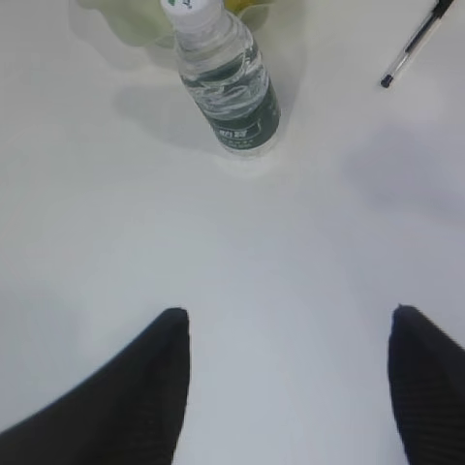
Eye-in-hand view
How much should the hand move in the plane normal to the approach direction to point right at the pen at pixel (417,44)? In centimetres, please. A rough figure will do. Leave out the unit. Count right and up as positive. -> 12, 6
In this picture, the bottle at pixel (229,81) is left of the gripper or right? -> left
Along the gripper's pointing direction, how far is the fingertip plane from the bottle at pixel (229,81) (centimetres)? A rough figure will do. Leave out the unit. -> 22
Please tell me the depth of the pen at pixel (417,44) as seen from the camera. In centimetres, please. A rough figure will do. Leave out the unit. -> 43
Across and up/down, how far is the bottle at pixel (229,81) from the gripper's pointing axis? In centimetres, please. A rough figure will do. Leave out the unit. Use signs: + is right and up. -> -4, 4
